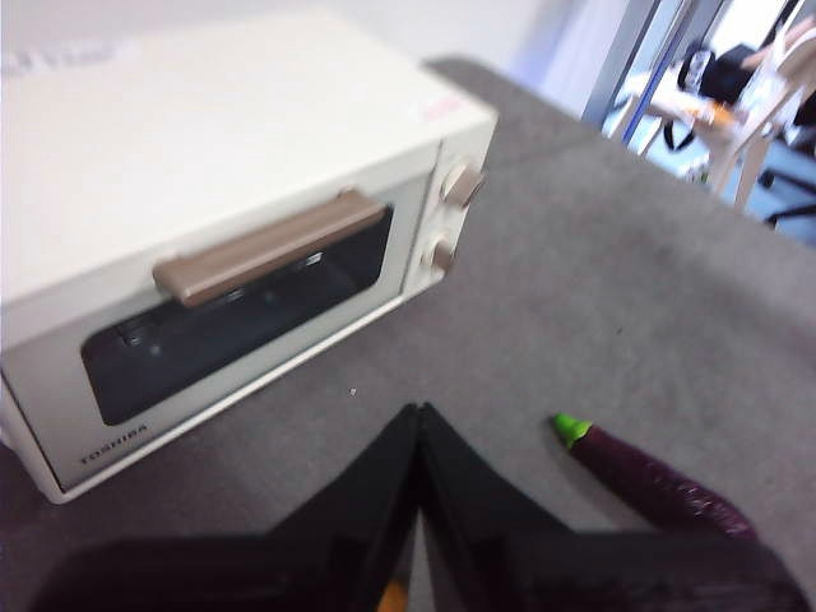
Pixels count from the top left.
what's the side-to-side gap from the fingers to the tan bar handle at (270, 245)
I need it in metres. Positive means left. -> +0.079
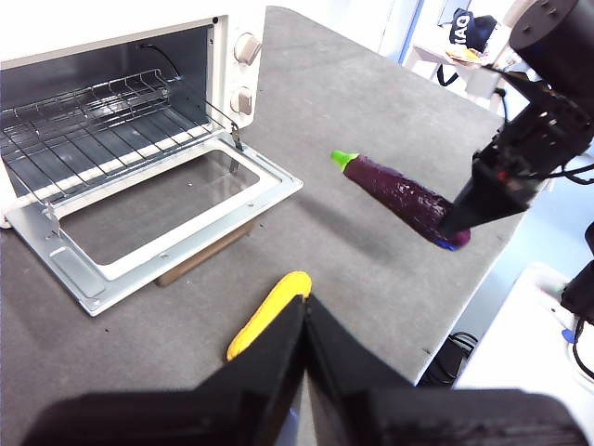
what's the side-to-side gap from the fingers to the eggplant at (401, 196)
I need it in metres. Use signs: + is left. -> -0.100
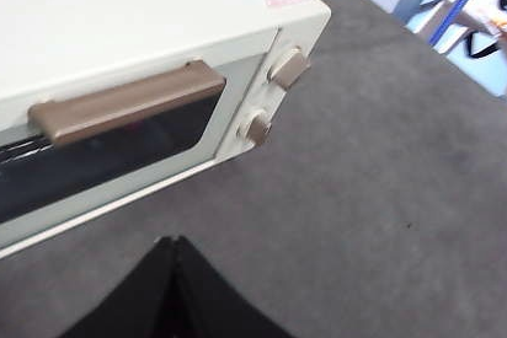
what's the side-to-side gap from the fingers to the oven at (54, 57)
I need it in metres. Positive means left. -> +0.072
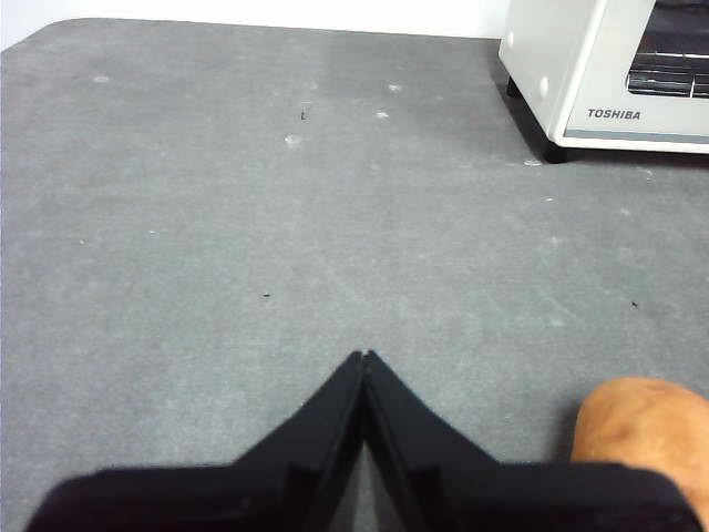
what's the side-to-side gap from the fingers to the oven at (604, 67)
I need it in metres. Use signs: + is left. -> -0.172
